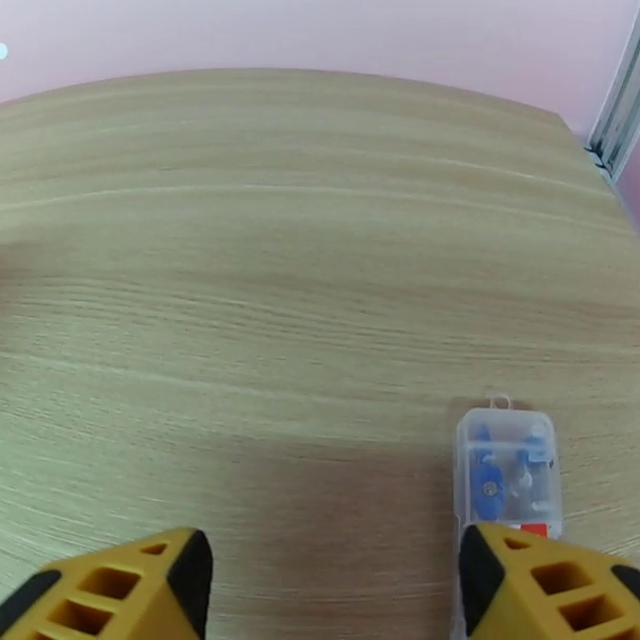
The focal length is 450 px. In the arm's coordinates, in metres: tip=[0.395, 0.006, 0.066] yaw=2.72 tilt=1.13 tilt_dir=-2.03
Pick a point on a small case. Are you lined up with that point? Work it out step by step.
Small case: pixel (507, 463)
Going straight down, the gripper lands at: (321, 574)
Offset right in the picture: about 0.066 m
Offset up in the picture: about 0.035 m
Picture right, in the arm's axes = (cos(yaw), sin(yaw)) = (cos(2.72), sin(2.72)) = (-0.912, 0.409)
Picture up, in the arm's axes = (-sin(yaw), cos(yaw)) = (-0.409, -0.912)
Move = offset right * picture right + offset up * picture up = 0.066 * (-0.912, 0.409) + 0.035 * (-0.409, -0.912) = (-0.075, -0.005) m
New position = tip + move = (0.395, 0.006) + (-0.075, -0.005) = (0.320, 0.001) m
Length of the move = sqrt((-0.075)^2 + (-0.005)^2) = 0.075 m
Lined up (within 0.02 m)? 0.075 >= 0.02, so no
